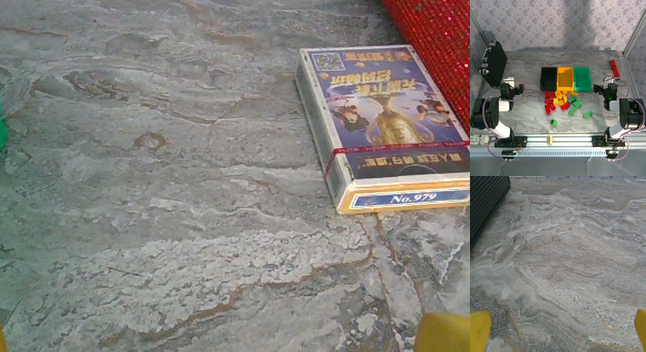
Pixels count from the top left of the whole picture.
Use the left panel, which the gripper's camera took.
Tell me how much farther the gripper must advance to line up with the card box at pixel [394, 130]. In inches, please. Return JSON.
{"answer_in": 4.0}
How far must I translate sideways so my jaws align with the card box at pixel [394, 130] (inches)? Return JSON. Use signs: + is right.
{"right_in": 3.1}
